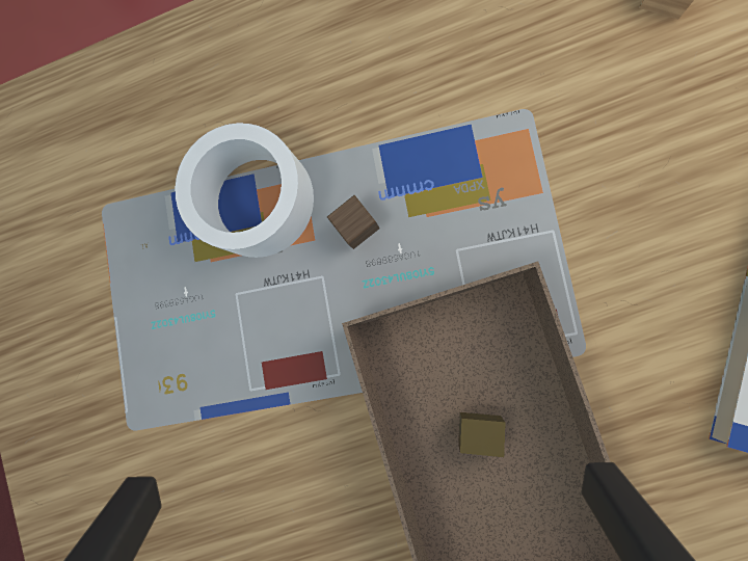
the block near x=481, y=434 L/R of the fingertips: Right.
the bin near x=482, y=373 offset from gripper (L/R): Right: 0.093 m.
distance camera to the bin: 0.372 m.
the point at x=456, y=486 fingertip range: 0.296 m.
